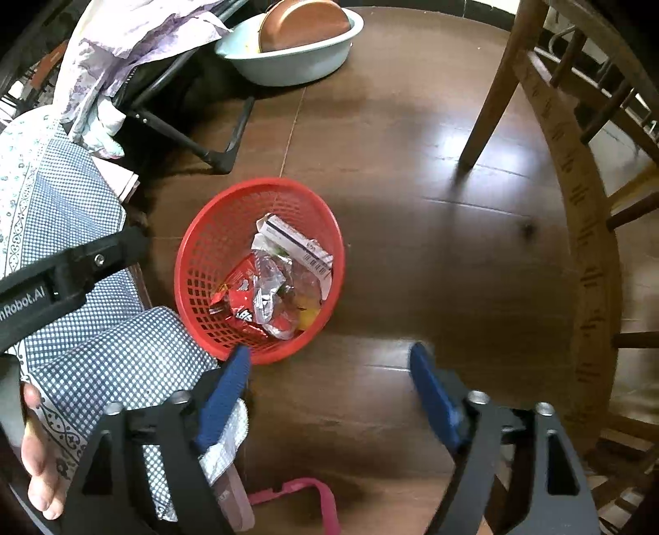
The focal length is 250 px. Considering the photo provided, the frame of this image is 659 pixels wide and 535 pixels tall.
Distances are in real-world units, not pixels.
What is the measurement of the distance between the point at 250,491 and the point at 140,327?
422mm

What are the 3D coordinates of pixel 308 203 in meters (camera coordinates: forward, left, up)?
(0.272, 0.025, 0.085)

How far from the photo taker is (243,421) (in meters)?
0.31

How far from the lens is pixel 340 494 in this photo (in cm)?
35.5

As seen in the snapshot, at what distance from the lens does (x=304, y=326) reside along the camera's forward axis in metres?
0.34

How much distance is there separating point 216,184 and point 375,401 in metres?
0.55

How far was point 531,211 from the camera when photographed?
1.272 ft

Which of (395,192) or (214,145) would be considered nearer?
(395,192)

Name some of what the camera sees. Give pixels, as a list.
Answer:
- pink strap (327, 504)

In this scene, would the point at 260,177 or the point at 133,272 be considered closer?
the point at 133,272

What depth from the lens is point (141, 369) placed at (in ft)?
0.65

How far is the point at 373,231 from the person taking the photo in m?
0.43

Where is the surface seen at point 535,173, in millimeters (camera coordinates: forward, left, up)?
(397, -463, 244)

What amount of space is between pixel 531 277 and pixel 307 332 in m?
0.42

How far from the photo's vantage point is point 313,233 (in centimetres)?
31.8

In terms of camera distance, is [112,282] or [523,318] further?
[523,318]

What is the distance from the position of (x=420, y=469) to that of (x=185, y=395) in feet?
1.50

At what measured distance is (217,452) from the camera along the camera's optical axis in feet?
0.79
